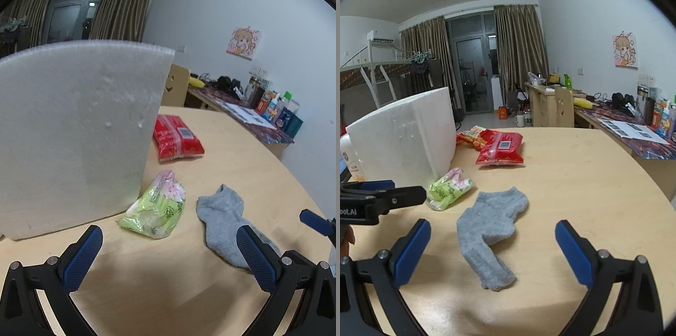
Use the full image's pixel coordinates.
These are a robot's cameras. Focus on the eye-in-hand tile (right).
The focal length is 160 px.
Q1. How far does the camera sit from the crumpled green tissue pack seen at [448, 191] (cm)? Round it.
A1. 23 centimeters

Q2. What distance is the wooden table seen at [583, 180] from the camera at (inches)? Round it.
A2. 10 inches

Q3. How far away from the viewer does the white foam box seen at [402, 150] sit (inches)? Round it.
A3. 9 inches

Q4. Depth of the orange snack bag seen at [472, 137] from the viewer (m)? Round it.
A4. 0.39 meters

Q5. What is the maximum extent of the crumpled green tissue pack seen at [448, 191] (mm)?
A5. 70 millimeters

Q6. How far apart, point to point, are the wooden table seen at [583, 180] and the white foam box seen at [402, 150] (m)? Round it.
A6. 0.31 meters

